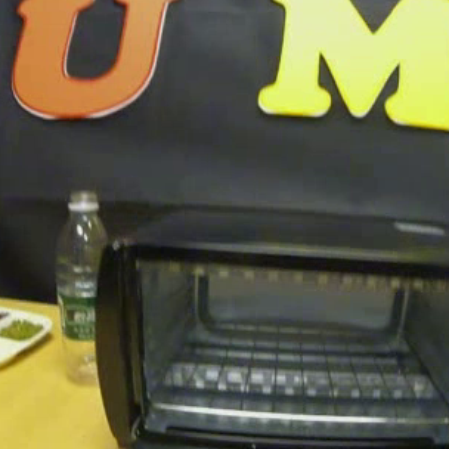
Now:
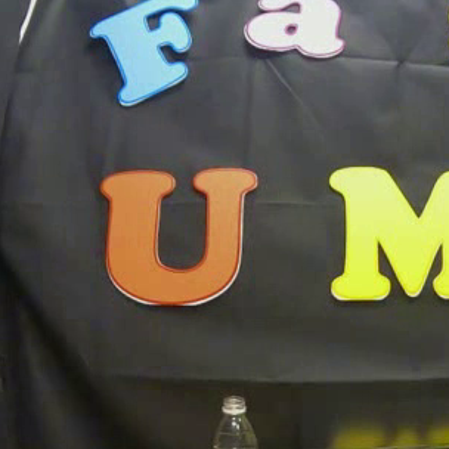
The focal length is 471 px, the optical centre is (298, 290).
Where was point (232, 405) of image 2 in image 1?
[82, 200]
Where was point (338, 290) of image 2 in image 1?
[267, 101]
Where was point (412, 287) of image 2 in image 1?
[359, 106]
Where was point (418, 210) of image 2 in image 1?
[374, 26]
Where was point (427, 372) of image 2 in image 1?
[371, 208]
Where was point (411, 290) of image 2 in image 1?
[357, 109]
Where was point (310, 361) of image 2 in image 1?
[224, 188]
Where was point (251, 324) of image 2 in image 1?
[162, 138]
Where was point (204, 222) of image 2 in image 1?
[120, 31]
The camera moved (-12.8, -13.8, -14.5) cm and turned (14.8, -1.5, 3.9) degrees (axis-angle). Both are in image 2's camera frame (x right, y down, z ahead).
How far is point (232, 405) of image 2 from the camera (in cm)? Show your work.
Same point in image 1: (82, 200)
Lens distortion: too large to triangulate
Depth by eye ≈ 59.1 cm
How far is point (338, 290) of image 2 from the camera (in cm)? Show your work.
Same point in image 1: (267, 101)
Lens distortion: too large to triangulate
Depth by eye ≈ 91.8 cm
